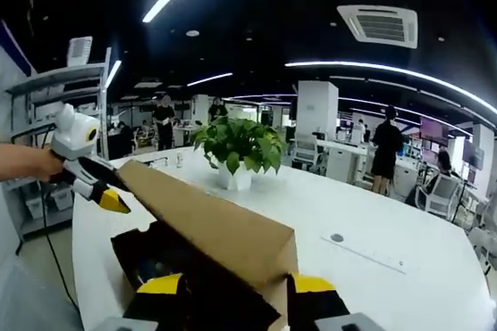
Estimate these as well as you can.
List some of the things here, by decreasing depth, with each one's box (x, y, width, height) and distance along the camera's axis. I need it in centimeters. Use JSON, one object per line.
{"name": "white mesh chair", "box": [292, 134, 31, 37], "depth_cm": 318.0}
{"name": "white desk", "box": [316, 139, 51, 17], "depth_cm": 290.9}
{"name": "green potted plant", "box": [194, 117, 91, 73], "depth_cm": 65.9}

